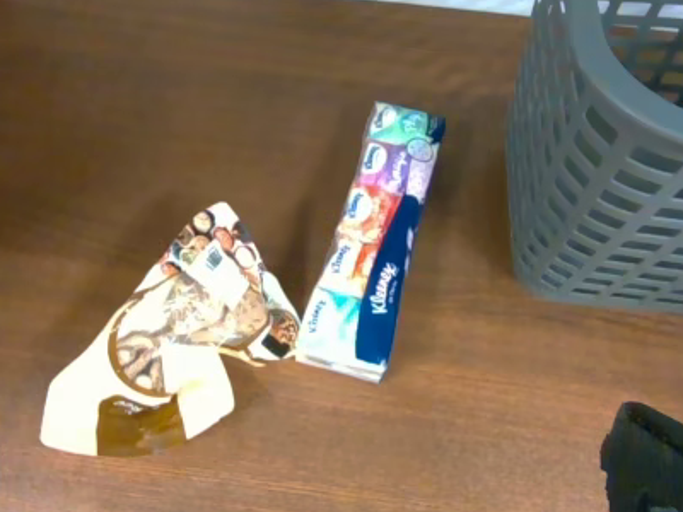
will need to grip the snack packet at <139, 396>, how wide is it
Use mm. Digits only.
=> 119
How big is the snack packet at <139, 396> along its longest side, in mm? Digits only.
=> 193
